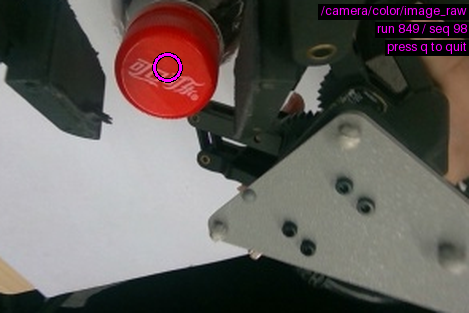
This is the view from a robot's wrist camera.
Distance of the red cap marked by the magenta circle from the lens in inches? 4.1 inches
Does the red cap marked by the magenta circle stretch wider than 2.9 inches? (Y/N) N
